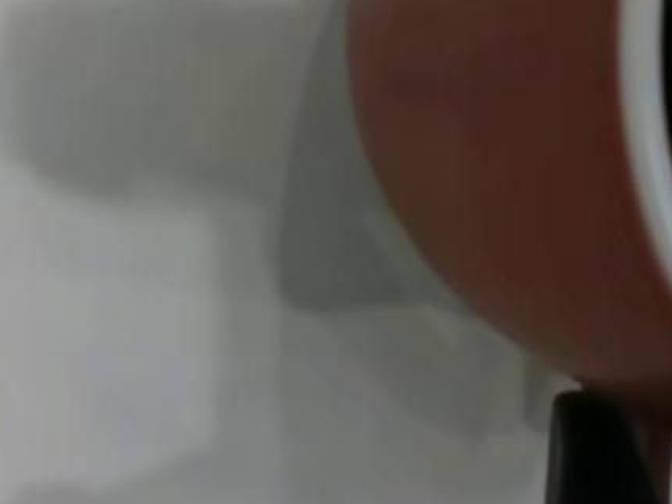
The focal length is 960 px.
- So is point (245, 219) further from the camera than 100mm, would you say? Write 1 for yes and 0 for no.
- 1
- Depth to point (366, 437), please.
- around 164mm
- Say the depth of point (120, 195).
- around 154mm
